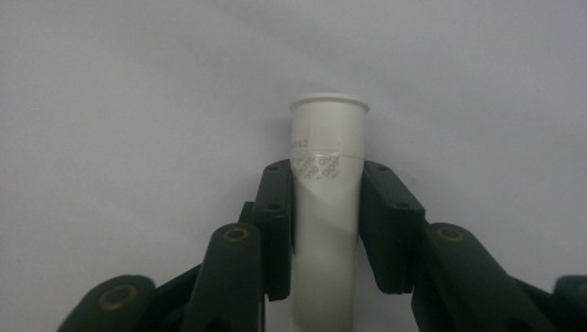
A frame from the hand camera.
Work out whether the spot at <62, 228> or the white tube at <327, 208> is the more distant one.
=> The spot at <62, 228> is farther.
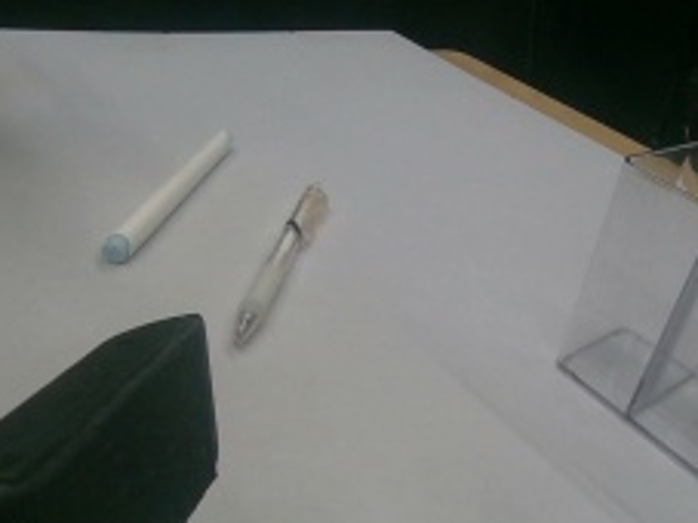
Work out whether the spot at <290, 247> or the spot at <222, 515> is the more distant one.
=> The spot at <290, 247> is farther.
